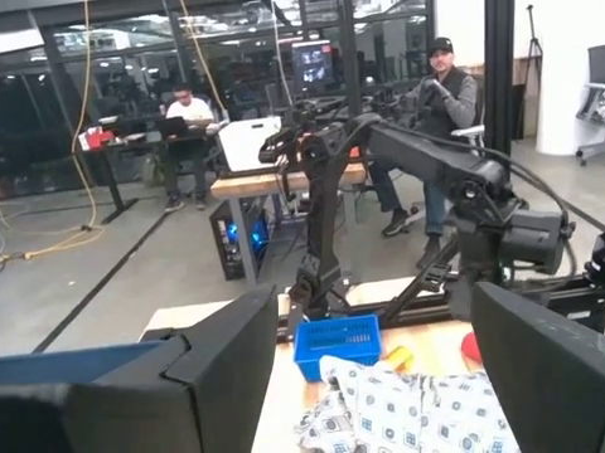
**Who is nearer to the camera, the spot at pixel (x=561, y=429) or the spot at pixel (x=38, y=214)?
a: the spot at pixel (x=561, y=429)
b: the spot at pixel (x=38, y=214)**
a

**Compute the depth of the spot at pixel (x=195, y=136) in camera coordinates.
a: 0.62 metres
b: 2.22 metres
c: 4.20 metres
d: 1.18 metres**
c

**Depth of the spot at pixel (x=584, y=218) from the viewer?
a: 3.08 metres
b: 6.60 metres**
a

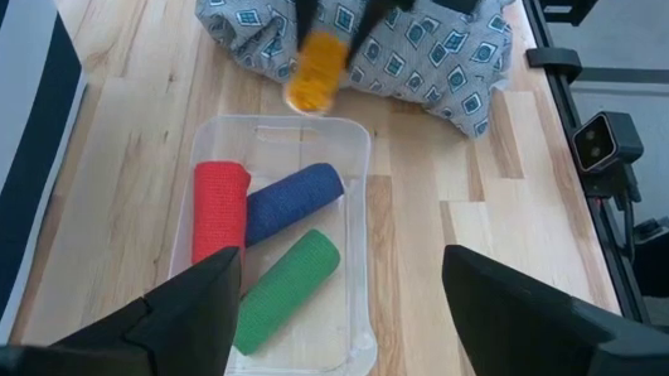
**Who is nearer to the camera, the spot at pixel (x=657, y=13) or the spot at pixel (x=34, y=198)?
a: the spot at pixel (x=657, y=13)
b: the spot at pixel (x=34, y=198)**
b

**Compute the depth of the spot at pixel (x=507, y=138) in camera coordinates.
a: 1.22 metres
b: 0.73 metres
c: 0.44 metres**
c

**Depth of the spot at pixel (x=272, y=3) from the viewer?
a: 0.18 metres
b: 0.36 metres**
b

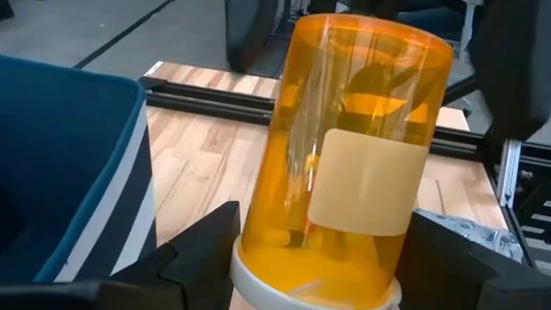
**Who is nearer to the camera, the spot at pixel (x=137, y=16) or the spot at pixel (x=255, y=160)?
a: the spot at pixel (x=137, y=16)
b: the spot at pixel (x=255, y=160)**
b

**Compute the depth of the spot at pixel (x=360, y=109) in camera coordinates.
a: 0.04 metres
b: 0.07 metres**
b

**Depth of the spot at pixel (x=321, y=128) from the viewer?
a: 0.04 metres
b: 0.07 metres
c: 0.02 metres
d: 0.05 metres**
b

